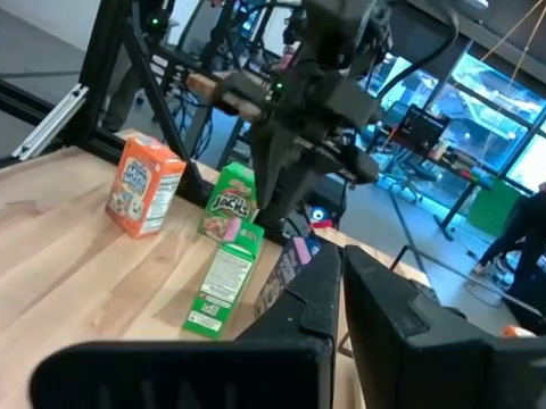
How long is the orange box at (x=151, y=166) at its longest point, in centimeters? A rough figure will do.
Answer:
13 cm
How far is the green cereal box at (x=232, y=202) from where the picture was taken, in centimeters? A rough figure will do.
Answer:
58 cm
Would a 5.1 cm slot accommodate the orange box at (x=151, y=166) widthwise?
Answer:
No
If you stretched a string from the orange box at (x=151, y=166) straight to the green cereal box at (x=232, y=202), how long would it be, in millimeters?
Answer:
135 mm
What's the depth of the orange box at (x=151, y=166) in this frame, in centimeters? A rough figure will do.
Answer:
48 cm
